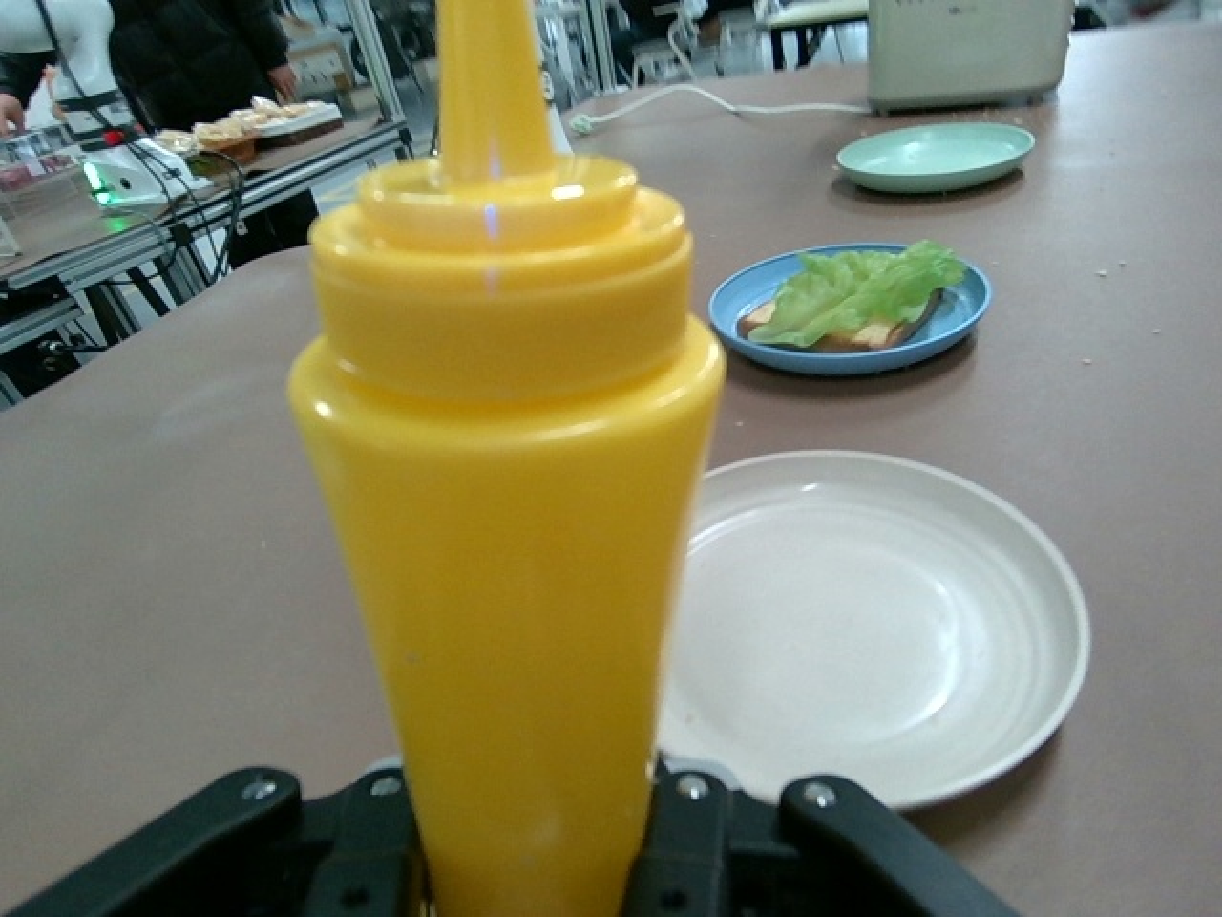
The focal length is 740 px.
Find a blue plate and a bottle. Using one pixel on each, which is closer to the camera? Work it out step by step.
Blue plate: at (841, 365), depth ≈ 47.5 cm
Bottle: at (506, 575), depth ≈ 8.0 cm
Comparison: 8.0 < 47.5
Closer to the camera: bottle
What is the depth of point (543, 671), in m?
0.088
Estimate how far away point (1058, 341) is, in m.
0.490
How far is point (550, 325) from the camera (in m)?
0.072
